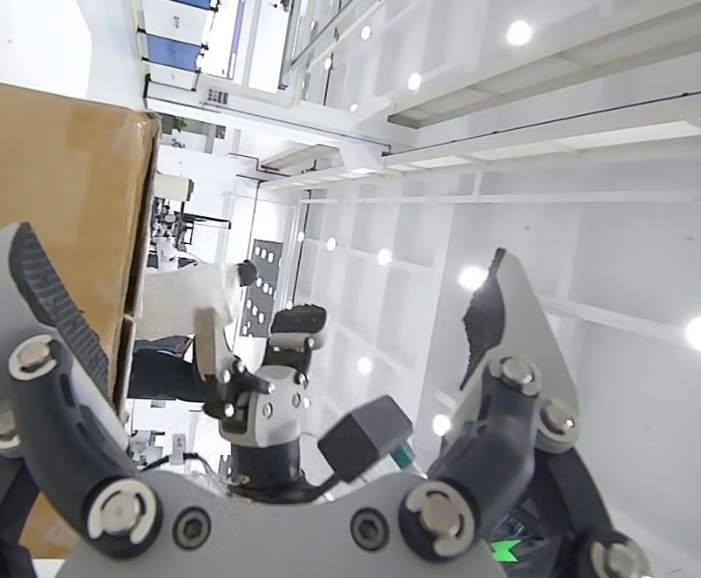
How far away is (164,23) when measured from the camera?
453.1cm

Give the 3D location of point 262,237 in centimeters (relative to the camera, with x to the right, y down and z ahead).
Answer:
(-205.6, -120.2, 973.0)

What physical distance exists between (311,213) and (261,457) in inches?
408.44

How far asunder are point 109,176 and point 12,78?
319 mm

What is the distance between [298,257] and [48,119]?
10180 mm

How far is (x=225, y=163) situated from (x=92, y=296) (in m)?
9.100

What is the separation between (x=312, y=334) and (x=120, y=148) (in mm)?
232

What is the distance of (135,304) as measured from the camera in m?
0.224

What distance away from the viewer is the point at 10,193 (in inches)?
7.14

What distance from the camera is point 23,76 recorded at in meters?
0.391

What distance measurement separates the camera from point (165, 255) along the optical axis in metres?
2.340

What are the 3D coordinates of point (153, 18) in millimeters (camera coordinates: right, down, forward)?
(-2368, -3290, 4413)

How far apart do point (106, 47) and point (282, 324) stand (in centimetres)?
439.0

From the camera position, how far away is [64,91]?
568 mm

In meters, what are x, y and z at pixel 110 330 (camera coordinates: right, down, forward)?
(-0.127, 0.024, 0.209)

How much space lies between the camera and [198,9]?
425.2cm

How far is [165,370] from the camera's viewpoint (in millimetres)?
2758

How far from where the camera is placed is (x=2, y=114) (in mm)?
178
